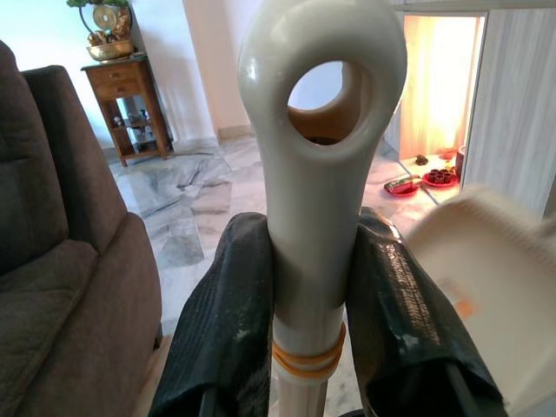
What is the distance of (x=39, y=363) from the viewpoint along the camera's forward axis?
1.759 ft

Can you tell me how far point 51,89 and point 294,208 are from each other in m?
0.900

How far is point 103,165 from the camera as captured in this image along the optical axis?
86.6cm

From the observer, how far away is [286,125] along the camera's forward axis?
0.207ft

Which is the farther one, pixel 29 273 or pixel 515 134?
pixel 515 134

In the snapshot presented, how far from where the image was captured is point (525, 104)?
100.2 cm

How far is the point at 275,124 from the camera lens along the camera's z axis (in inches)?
2.48

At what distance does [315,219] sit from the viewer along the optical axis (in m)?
0.071

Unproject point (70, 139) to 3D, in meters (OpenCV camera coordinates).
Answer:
(-0.468, -0.147, 0.783)

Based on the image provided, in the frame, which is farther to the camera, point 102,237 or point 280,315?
point 102,237

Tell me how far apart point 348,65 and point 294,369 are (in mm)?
86

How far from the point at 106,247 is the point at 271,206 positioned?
0.854m

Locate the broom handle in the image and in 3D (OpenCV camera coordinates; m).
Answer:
[317,174], at (0.007, -0.006, 0.066)

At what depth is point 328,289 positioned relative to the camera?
84 millimetres

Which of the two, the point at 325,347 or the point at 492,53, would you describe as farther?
the point at 492,53

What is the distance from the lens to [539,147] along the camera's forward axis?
0.966m

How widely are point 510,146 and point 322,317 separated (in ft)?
4.057

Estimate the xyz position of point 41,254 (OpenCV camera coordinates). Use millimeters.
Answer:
(-519, 107, 761)
